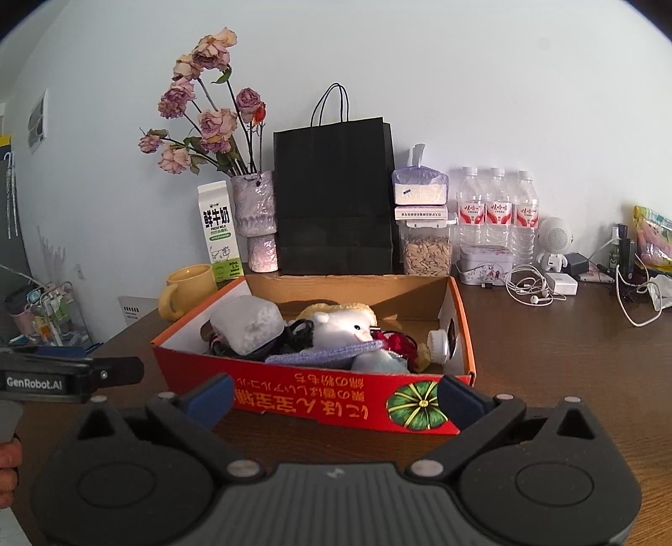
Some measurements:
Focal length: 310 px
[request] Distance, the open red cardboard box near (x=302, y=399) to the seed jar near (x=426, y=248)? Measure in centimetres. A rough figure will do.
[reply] It's about 42 centimetres.
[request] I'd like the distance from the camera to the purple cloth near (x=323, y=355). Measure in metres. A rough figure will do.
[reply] About 0.26 metres.
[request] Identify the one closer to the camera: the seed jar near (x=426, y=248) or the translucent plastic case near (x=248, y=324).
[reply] I'd say the translucent plastic case.
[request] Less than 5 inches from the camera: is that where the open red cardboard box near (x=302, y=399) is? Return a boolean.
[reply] False
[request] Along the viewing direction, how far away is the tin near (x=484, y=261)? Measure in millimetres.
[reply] Somewhere near 543 millimetres.
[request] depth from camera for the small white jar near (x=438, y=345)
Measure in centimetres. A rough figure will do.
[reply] Its depth is about 33 centimetres.
